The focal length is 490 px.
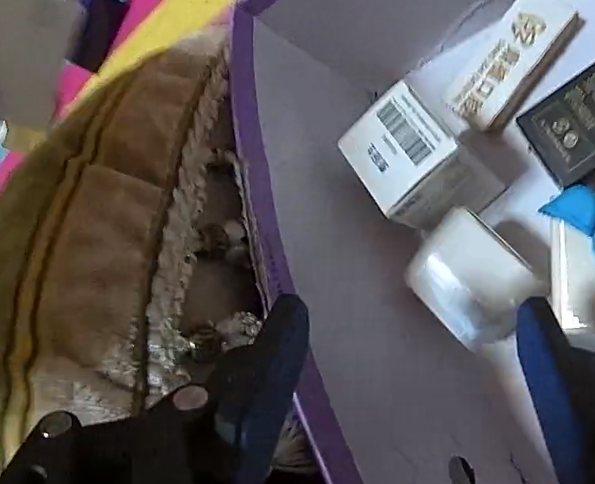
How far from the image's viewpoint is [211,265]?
147 millimetres

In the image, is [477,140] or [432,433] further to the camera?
[477,140]

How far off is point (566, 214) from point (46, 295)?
0.522 ft

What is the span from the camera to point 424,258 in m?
0.192

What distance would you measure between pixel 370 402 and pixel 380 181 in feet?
0.264

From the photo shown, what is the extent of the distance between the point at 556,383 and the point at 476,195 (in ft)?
0.441

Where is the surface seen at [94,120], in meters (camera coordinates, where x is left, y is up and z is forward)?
(0.081, 0.043, 0.175)

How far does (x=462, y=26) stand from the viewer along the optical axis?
0.738 feet

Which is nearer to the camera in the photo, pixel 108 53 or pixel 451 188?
pixel 451 188

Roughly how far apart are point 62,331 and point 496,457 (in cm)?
18.1

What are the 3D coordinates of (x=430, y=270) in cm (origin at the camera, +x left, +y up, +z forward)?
(-5.2, -1.2, 18.9)

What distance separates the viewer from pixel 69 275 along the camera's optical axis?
0.132 meters

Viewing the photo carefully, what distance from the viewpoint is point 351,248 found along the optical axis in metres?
0.187

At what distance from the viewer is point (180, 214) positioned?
0.151 meters

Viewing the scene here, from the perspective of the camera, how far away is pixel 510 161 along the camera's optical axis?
21.4 cm

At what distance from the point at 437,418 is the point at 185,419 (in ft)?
0.420

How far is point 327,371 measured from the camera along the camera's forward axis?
0.482 ft

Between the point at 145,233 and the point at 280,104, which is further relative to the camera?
the point at 280,104

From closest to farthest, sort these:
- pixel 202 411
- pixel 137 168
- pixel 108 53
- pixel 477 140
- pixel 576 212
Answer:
pixel 202 411 < pixel 576 212 < pixel 137 168 < pixel 477 140 < pixel 108 53

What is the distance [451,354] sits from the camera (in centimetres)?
20.7

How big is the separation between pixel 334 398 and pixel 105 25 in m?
0.249

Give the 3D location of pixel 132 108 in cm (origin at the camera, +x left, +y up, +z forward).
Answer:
(6.4, 4.7, 17.2)

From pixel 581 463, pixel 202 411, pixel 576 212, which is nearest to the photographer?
pixel 581 463
